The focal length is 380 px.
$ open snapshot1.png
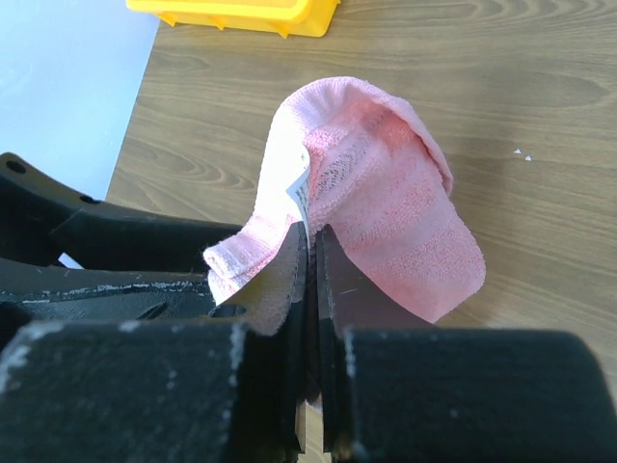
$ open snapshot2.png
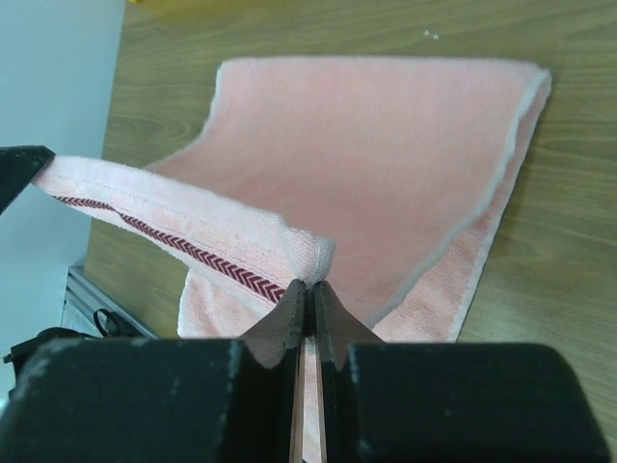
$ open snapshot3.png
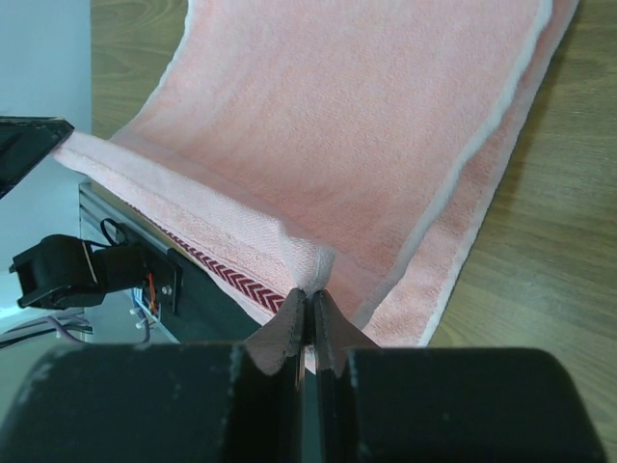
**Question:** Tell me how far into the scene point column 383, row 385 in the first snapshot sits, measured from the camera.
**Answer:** 3.4 centimetres

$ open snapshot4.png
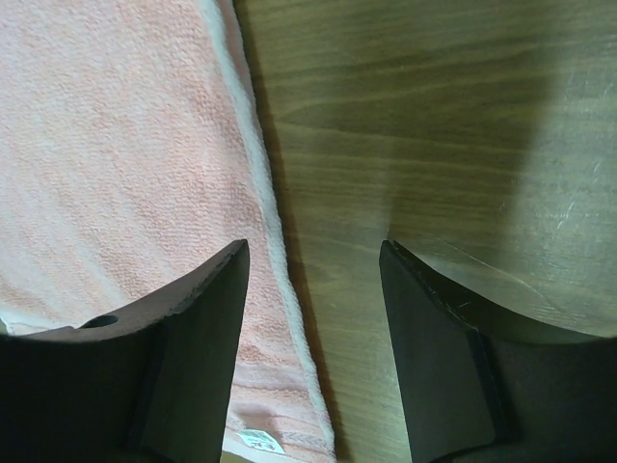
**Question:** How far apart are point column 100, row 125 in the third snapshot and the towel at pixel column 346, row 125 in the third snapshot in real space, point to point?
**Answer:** 58.0 centimetres

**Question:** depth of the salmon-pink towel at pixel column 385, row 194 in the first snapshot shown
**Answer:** 17.4 centimetres

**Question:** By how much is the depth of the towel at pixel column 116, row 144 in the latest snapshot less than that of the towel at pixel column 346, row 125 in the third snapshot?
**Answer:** 7.1 centimetres

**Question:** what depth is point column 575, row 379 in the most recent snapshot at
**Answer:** 4.3 centimetres

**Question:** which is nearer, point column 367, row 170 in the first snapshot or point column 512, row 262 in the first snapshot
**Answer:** Point column 367, row 170 in the first snapshot

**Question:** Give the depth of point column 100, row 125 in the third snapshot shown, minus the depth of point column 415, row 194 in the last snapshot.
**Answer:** 52.9 centimetres

